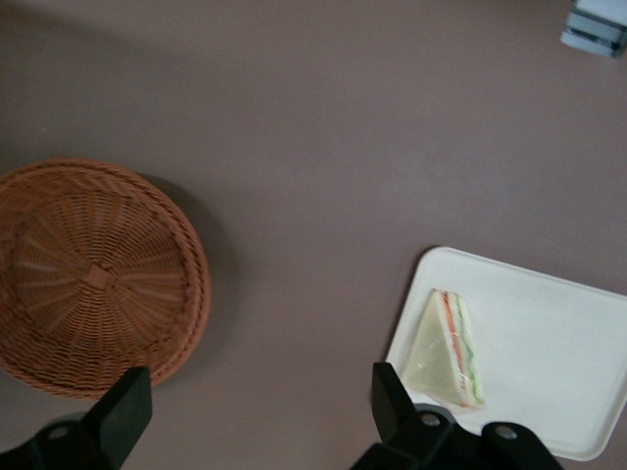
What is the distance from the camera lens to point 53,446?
0.310ft

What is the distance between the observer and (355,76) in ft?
1.536

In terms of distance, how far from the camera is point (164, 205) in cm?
43.0

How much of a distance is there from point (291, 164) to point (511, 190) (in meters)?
0.295

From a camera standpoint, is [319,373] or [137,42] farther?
[319,373]

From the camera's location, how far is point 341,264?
1.672ft

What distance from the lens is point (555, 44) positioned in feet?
1.560

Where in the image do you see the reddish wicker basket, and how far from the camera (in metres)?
[93,275], 0.476 metres

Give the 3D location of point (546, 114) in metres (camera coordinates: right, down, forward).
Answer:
(0.299, -0.164, 0.490)

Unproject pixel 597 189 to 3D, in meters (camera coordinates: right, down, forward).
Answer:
(0.381, -0.068, 0.511)

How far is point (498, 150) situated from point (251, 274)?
36.3 centimetres

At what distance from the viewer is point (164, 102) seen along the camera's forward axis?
45.9 centimetres

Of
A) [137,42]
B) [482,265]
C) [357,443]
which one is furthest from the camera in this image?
[357,443]

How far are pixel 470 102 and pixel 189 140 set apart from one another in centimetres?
35.8

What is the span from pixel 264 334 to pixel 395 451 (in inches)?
17.79

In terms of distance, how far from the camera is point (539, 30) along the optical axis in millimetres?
472

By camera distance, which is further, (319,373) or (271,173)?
(319,373)

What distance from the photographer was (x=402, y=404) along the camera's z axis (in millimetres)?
115
